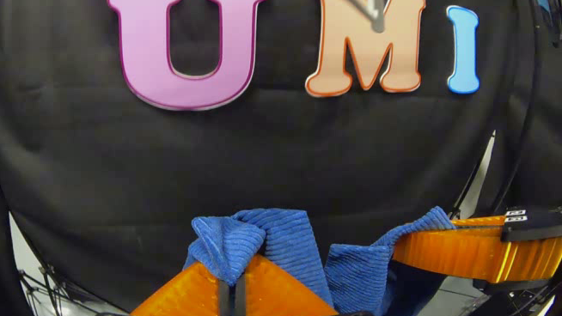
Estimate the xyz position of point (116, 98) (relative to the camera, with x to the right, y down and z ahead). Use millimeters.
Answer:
(-309, -124, 438)

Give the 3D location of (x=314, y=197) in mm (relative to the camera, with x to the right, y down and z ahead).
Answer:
(81, 105, 640)

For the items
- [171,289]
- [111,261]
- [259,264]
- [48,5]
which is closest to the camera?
[171,289]

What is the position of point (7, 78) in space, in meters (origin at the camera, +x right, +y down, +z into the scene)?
(-0.537, -0.163, 0.316)

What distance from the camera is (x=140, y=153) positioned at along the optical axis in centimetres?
49.3

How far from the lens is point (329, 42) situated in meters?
0.471

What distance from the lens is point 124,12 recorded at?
1.203ft

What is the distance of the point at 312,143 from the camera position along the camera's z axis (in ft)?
1.901

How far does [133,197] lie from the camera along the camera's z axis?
524mm

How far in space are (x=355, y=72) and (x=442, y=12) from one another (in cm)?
35.5

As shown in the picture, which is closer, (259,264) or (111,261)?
(259,264)

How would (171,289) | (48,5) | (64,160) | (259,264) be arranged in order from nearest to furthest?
(171,289)
(259,264)
(48,5)
(64,160)

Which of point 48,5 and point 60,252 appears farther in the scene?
point 60,252

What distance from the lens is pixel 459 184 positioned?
2.214 ft

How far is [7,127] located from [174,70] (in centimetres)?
40.3

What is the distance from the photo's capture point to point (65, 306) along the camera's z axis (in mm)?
666

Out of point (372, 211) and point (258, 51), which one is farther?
point (372, 211)

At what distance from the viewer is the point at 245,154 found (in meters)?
0.546

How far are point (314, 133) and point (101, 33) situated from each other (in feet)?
1.589

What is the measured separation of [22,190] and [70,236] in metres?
0.181

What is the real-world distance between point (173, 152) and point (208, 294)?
1.498 feet

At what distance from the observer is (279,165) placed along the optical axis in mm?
578

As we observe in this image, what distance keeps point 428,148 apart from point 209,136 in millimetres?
551
